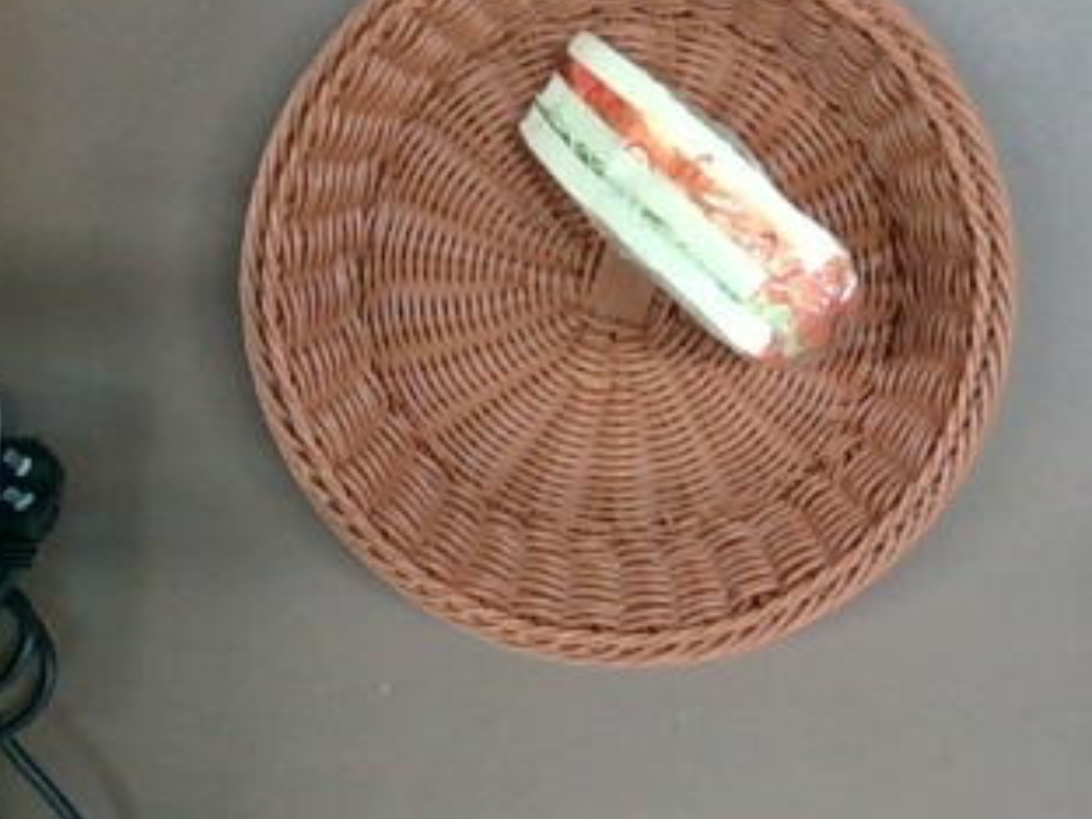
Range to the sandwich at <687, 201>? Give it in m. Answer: It's about 0.462m away.
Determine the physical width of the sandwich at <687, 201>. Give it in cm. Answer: Somewhere near 5.3cm.
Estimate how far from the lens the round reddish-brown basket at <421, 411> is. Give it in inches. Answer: It's 22.3in away.
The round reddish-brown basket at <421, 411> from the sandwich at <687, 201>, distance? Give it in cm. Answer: Approximately 16.5cm.
